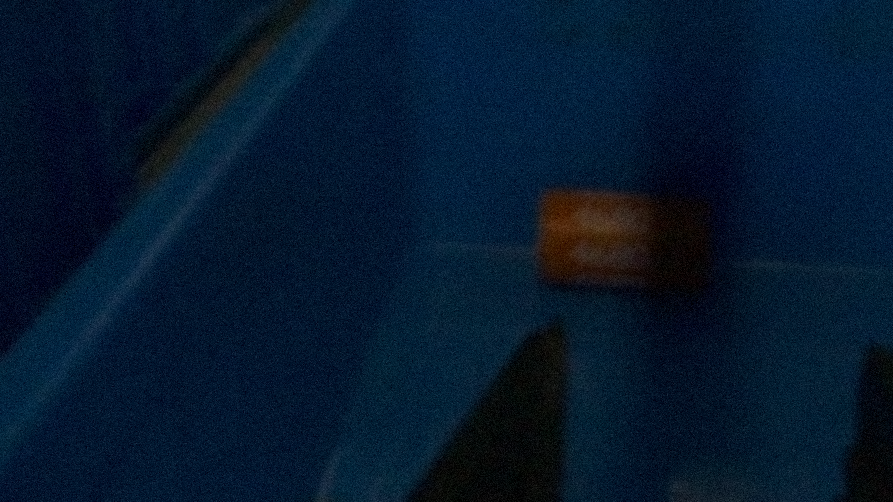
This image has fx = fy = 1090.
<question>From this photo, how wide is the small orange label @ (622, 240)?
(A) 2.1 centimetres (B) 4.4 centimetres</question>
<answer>(B) 4.4 centimetres</answer>
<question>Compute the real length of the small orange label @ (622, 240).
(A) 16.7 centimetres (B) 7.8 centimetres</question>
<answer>(B) 7.8 centimetres</answer>
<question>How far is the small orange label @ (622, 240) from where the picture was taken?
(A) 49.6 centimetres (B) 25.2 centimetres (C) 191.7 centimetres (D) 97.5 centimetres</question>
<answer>(A) 49.6 centimetres</answer>
